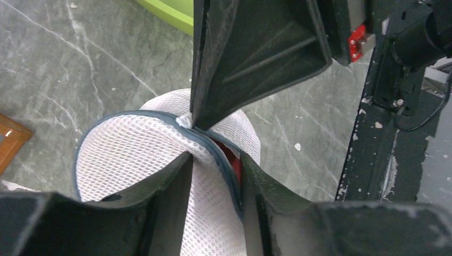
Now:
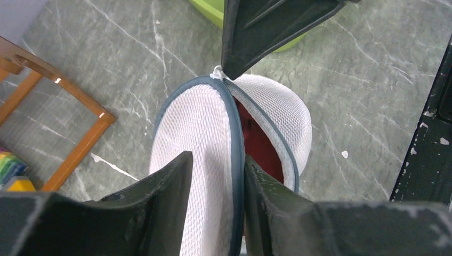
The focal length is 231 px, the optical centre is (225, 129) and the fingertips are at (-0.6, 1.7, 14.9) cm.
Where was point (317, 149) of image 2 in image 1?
[271, 144]
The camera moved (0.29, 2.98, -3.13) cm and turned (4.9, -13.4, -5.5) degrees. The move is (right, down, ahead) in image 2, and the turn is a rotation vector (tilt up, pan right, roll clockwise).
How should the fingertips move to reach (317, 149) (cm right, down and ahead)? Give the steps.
In image 1: (271, 144)
Lens distortion: small
Without the rotation = (271, 144) rotated by (-4.9, 13.4, 5.5) degrees = (329, 174)
Parallax in y = 174 - 149 = 25 px
Pixels from centre = 174 - 129 = 45 px
Depth = (focal length * move down - pixels from centre * move ahead) / parallax = (231 * 2.98 - 45 * (-3.13)) / 25 = (688.38 - (-140.85)) / 25 = 829.23 / 25 = 33.2 cm
Right of the camera = (x - centre x) * depth / focal length = (317 - 225) * 33.2 / 231 = 13.2 cm
Down from the camera = (y - centre y) * depth / focal length = (149 - 129) * 33.2 / 231 = 2.9 cm
Offset = (right, down, depth) - fingertips = (13.2, 2.9, 33.2) - (-0.6, 1.7, 14.9) = (13.8, 1.2, 18.3) cm
If I closed now, would that point be between the fingertips? no
